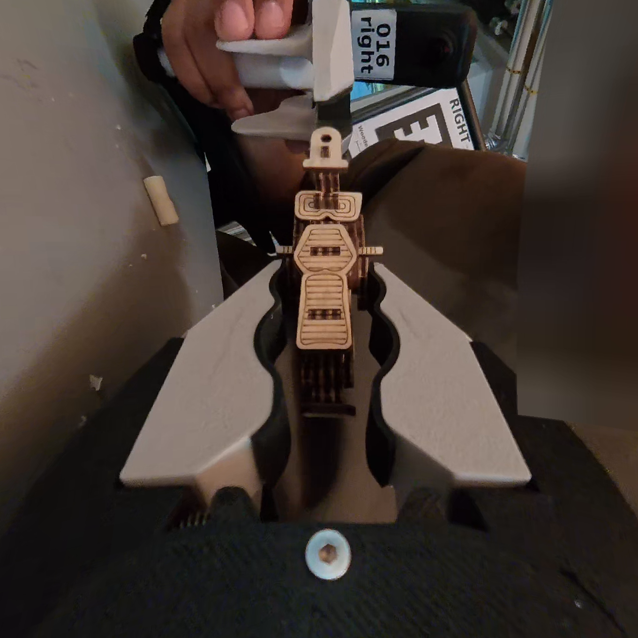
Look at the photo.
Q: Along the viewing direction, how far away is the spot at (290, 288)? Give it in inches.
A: Around 4.9 in
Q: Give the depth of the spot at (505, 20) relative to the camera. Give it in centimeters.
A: Around 270.4 cm
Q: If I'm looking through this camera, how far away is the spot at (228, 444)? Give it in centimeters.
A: Around 7.0 cm
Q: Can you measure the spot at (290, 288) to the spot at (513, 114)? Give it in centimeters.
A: Around 335.1 cm
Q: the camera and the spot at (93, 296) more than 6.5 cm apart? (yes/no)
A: Yes
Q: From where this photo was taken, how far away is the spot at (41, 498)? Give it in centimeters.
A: Around 6.4 cm
